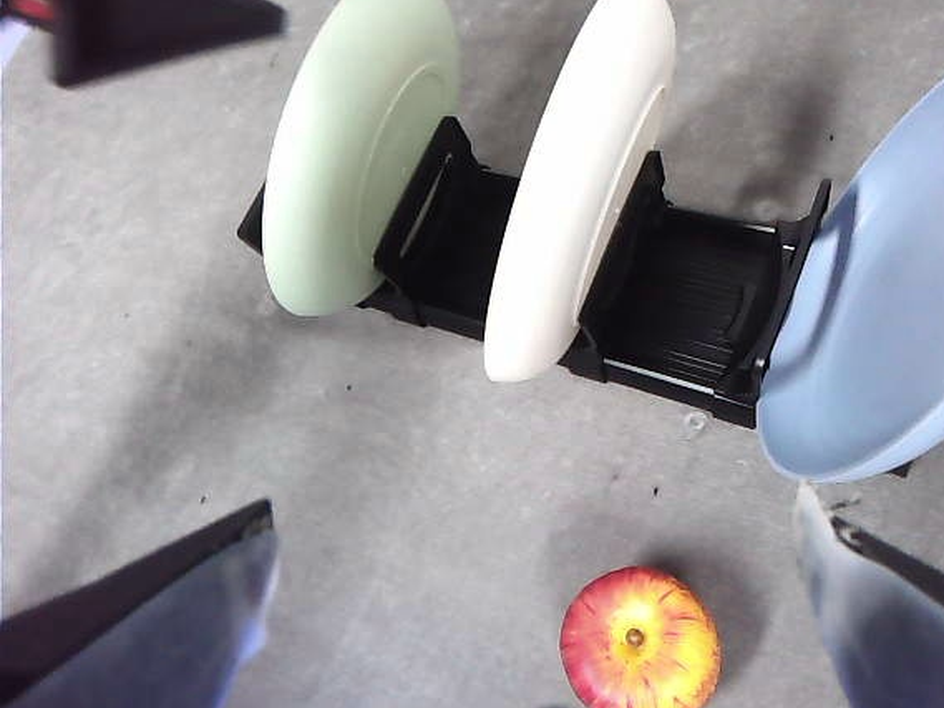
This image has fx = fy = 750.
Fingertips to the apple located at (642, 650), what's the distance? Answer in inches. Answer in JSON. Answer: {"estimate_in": 8.5}
